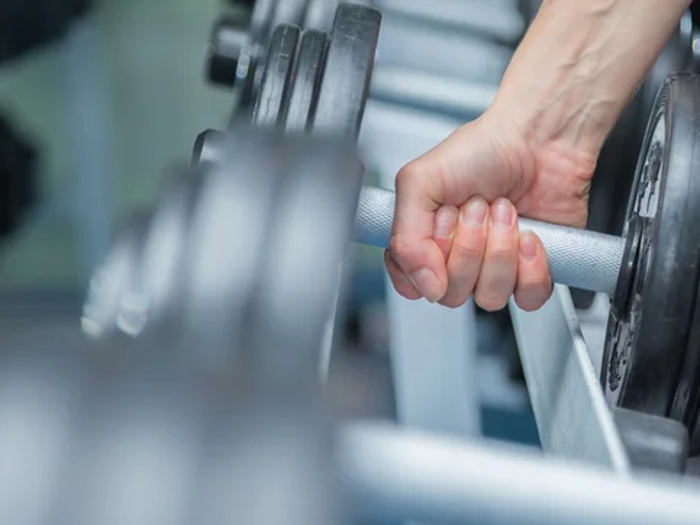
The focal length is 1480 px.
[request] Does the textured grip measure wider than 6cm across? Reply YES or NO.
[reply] NO
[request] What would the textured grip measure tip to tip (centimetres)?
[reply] 13.4cm
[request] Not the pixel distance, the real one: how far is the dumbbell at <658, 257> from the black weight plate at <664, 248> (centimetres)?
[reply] 0.5cm
